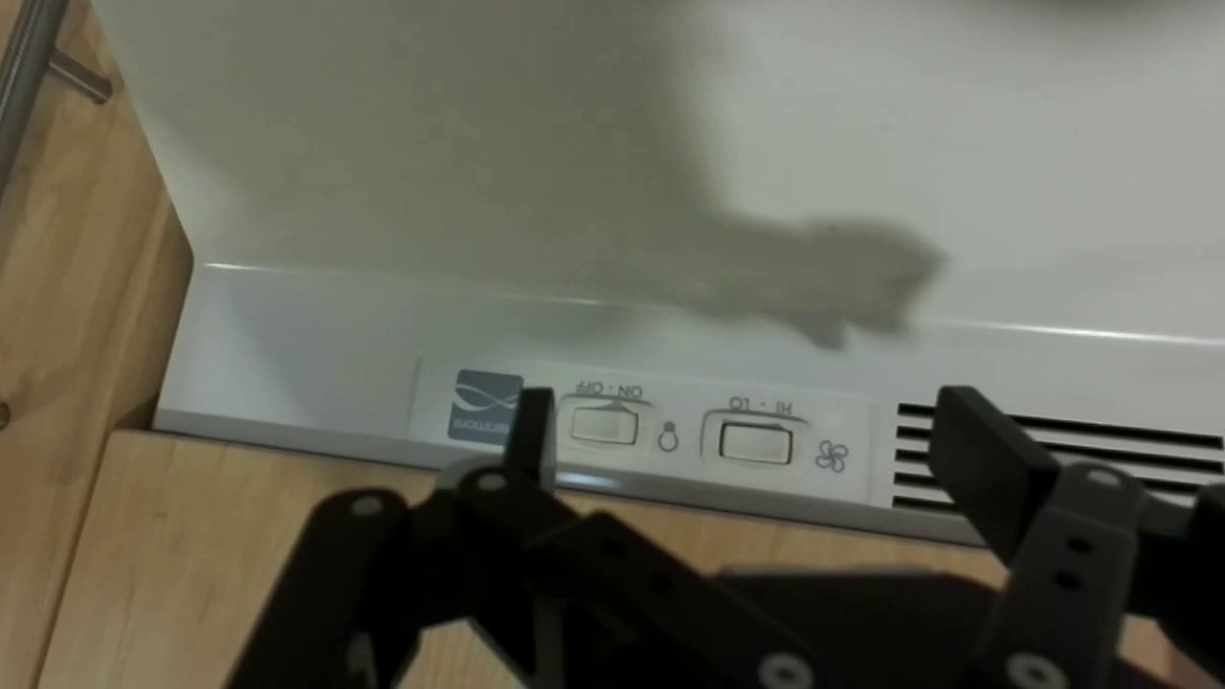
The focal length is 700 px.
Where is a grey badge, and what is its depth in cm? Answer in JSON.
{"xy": [478, 408], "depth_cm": 22.7}
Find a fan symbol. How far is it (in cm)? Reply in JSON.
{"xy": [831, 457], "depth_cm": 20.4}
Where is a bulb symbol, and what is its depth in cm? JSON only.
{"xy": [667, 436], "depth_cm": 21.4}
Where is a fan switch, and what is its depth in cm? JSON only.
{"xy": [756, 443], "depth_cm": 20.8}
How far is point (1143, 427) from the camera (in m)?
0.19
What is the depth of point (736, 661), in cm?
7.1
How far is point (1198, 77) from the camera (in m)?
0.14
